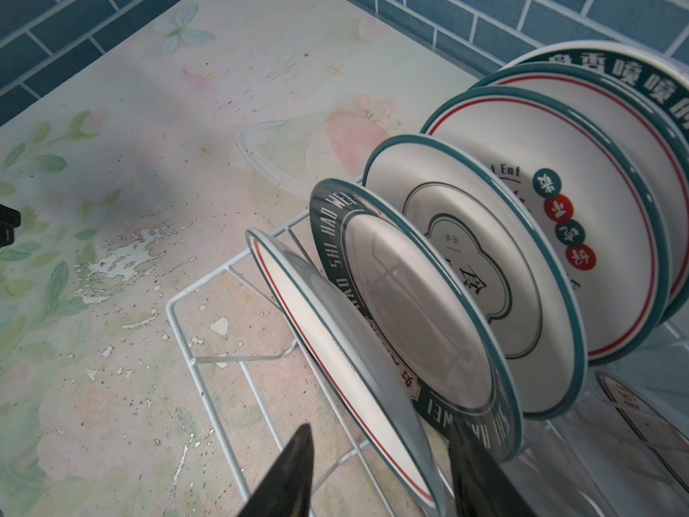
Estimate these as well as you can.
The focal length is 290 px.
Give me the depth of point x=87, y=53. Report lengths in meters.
0.575 meters or so.
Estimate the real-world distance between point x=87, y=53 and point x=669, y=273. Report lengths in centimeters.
My estimate is 82.3 centimeters.
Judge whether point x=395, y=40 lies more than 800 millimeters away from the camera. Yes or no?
no
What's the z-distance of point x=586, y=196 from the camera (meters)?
Close to 0.147 meters.
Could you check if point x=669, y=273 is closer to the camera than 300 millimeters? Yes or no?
yes
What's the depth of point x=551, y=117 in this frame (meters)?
I'd say 0.146 meters.
